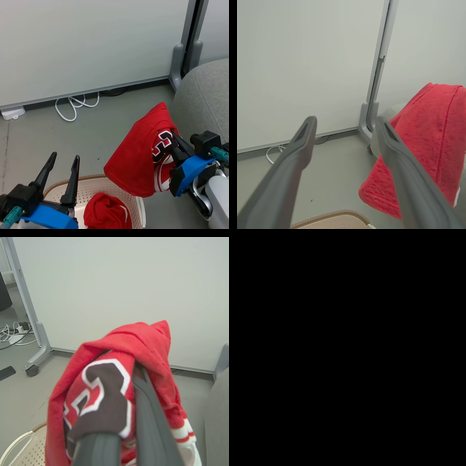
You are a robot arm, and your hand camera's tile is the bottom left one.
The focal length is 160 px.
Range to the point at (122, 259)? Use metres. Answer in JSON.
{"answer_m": 0.57}
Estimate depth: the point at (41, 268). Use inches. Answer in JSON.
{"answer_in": 28}
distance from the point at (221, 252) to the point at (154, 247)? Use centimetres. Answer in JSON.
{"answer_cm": 22}
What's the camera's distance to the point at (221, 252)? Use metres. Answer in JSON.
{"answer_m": 0.45}
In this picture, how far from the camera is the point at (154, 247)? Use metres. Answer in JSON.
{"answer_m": 0.51}
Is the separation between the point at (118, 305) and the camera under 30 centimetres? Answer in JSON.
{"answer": false}
